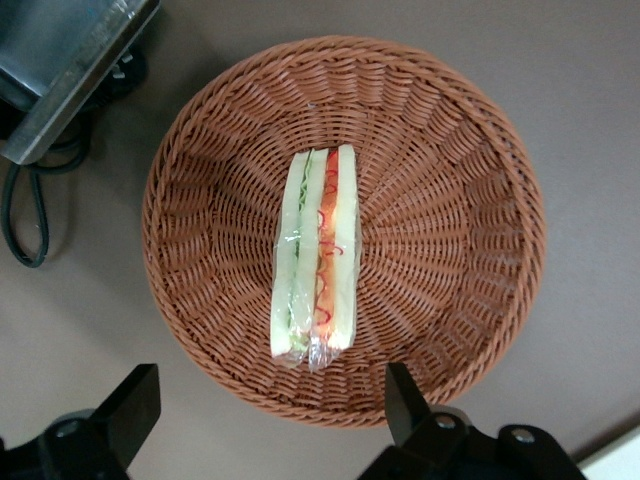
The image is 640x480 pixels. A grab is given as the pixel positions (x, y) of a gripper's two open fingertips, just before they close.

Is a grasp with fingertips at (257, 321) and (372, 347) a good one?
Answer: Yes

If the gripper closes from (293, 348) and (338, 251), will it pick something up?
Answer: No

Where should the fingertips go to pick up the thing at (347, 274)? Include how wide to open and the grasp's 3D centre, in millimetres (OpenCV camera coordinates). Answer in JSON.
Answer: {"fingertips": [[250, 301], [385, 284]], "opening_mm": 87, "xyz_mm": [-4, 30, 242]}

